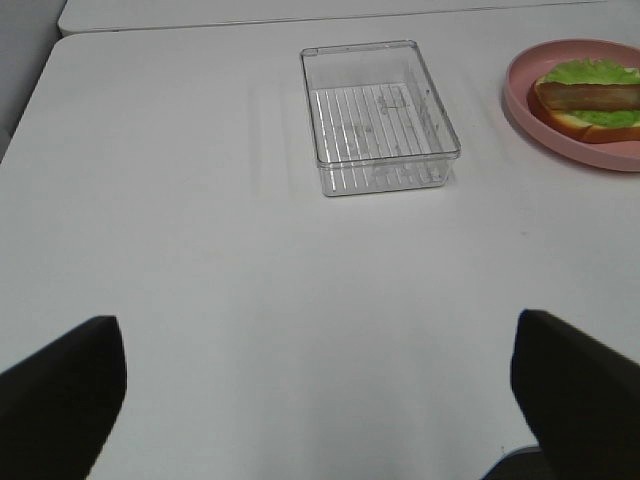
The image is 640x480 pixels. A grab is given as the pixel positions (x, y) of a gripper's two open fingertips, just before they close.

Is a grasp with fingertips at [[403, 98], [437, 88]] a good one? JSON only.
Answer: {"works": true}

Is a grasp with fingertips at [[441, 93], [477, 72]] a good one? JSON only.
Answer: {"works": false, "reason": "misses"}

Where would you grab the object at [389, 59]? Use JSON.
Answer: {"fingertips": [[399, 97], [437, 77]]}

